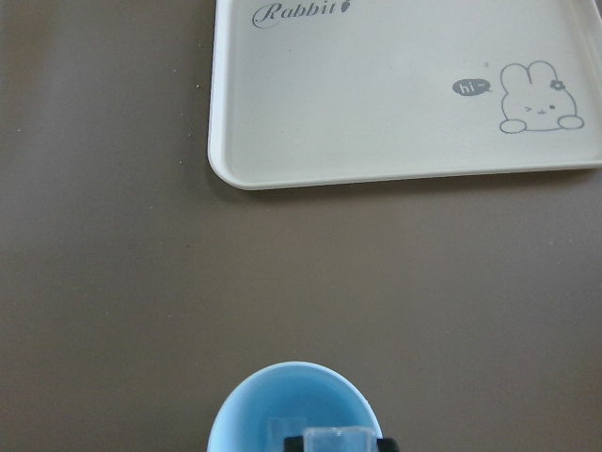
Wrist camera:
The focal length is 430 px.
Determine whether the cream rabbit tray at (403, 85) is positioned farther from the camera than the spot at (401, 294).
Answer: yes
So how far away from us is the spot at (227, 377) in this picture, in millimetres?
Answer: 279mm from the camera.
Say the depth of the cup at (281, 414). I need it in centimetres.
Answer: It's about 25.4cm away.
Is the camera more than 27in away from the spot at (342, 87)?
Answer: no
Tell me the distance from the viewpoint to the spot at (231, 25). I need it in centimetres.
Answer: 38.1cm.
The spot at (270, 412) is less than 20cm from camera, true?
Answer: no
